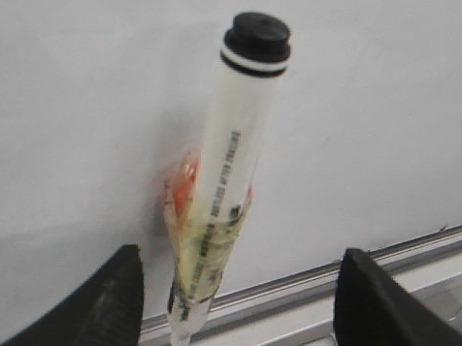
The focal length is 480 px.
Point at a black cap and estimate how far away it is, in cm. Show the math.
Location: (257, 37)
Opposite edges: (226, 33), (287, 40)
Apparent size = √((287 - 226)² + (40 - 33)²) = 61 px
Real size ≈ 1.3 cm
Depth = focal length × real size / apparent size = 480 × 1.3 / 61 = 10.2 cm
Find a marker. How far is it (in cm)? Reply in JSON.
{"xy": [208, 195], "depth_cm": 12.8}
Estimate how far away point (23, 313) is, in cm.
16.6
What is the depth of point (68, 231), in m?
0.149
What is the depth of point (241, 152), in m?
0.118
